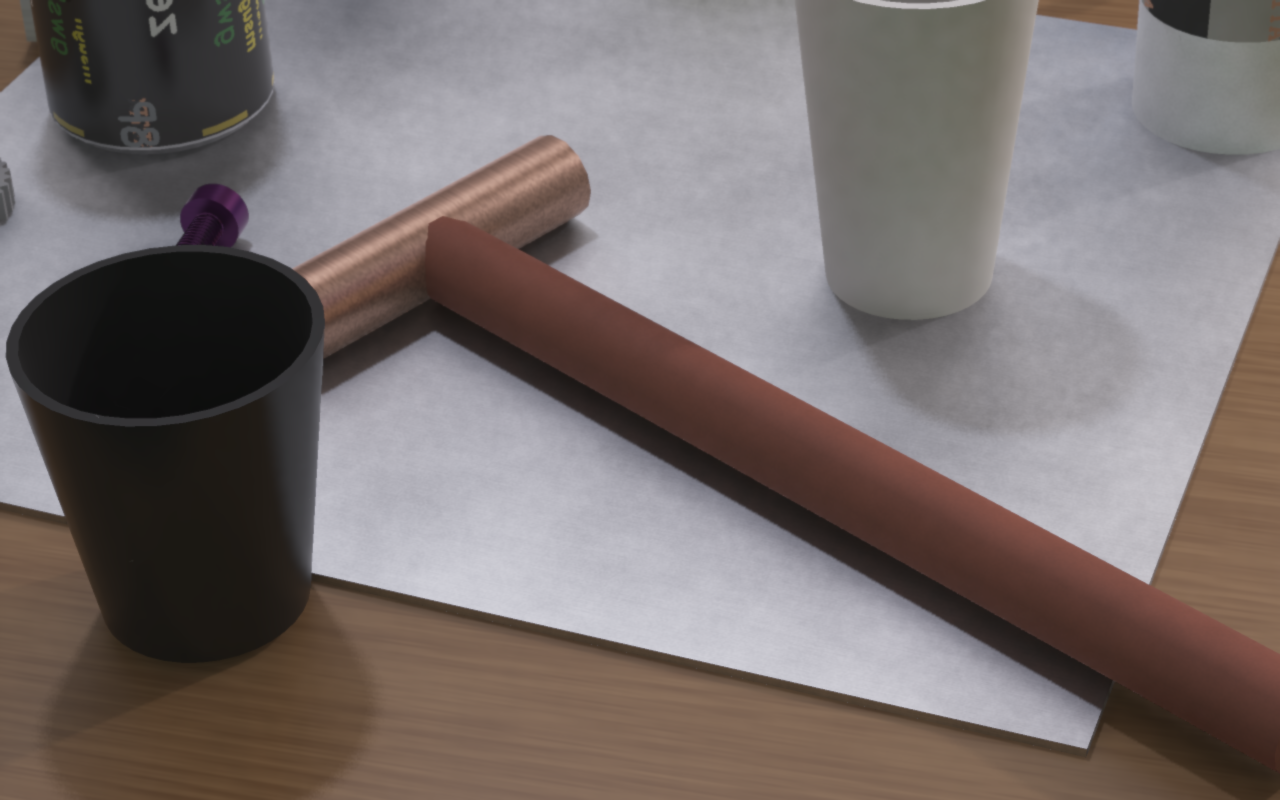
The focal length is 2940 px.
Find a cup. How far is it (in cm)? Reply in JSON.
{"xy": [188, 487], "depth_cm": 69.8}
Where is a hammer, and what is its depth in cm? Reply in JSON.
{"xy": [785, 440], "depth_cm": 77.1}
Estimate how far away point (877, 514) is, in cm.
75.1
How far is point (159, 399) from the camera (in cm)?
76.0
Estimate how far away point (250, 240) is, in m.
0.900
